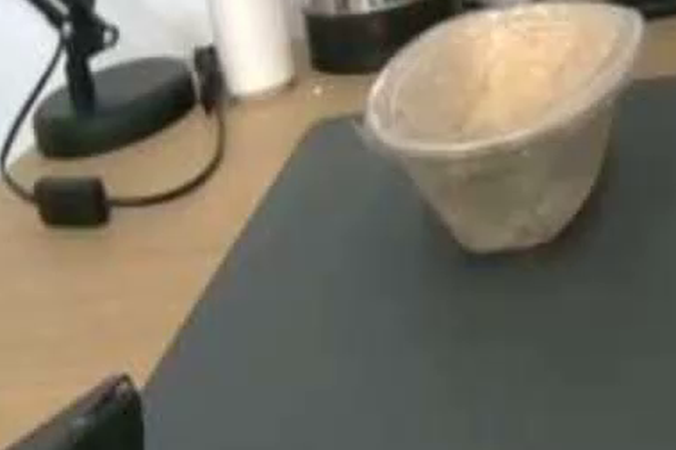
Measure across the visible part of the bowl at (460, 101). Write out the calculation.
Real size ≈ 13.4 cm
Edge pixels: (379, 76), (605, 147)
Size in the image = √((605 − 379)² + (147 − 76)²) = 237 px
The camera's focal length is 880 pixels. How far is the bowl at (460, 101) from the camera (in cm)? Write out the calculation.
Distance = focal length × real size ÷ size in the image = 880 × 13.4 ÷ 237 = 49.8 cm
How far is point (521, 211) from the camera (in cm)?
44.5
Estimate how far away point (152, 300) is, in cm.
51.1
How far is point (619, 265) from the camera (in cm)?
44.7
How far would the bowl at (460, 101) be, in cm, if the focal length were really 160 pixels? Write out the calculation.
Distance = focal length × real size ÷ size in the image = 160 × 13.4 ÷ 237 = 9.0 cm
